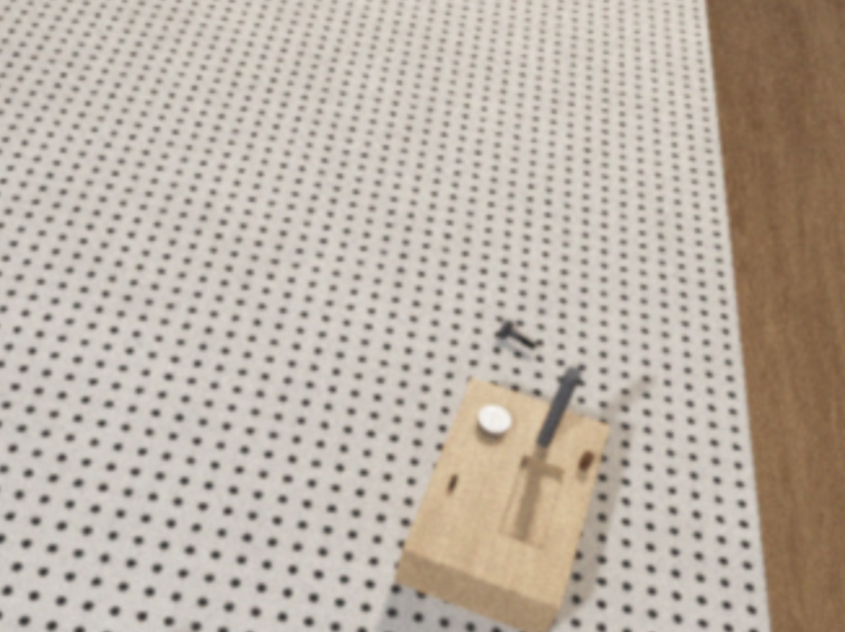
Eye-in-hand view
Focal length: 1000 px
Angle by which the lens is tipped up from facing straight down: 43°
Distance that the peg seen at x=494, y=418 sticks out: 0.7 cm
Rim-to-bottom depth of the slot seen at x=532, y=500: 0.6 cm
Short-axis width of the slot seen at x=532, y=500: 2.6 cm
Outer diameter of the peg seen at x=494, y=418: 1.9 cm
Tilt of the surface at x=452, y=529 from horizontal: 0°
